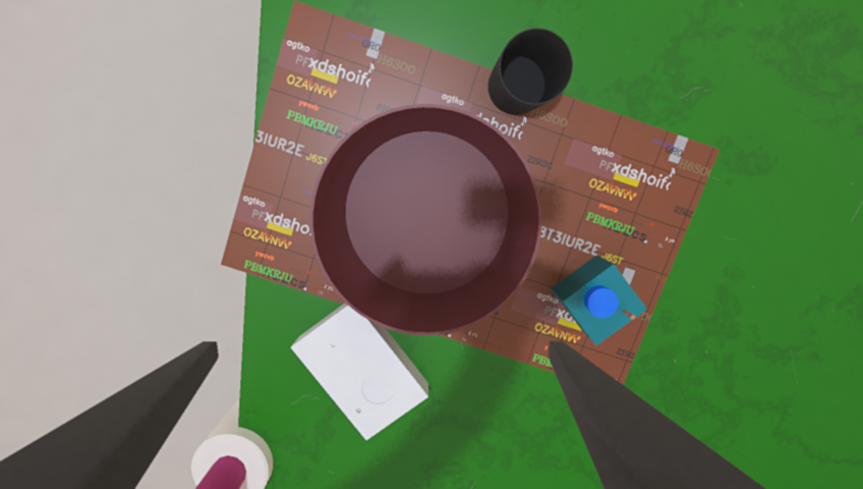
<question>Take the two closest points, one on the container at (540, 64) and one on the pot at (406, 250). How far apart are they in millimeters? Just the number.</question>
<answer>30</answer>
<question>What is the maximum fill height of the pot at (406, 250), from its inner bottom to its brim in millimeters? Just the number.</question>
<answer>94</answer>
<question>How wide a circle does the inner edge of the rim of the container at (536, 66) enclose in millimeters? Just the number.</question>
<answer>62</answer>
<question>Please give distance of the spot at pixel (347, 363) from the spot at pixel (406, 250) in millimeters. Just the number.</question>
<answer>139</answer>
